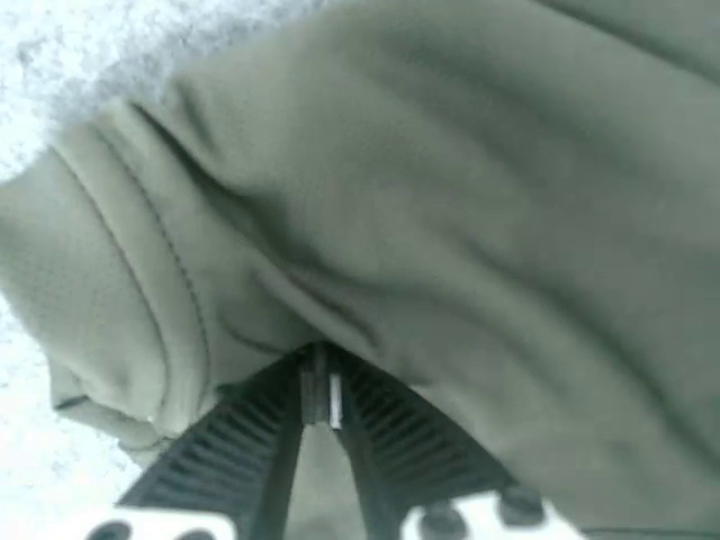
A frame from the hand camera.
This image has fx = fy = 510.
How far away from the viewer does the point at (87, 232) sit? Reply in plain English.
That's 12.5 centimetres.
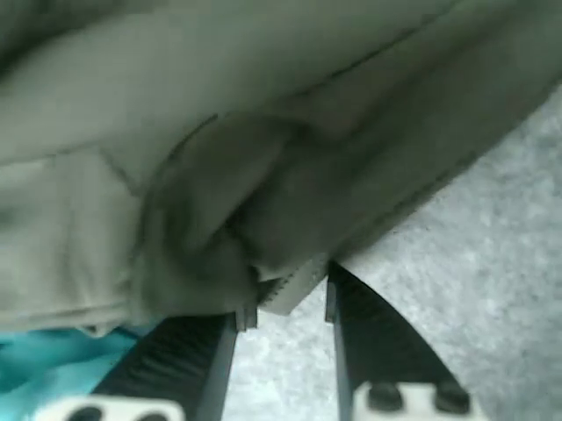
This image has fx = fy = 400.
How far away from the viewer does the point at (239, 280) sit? Reply in plain English.
That's 11.4 centimetres.
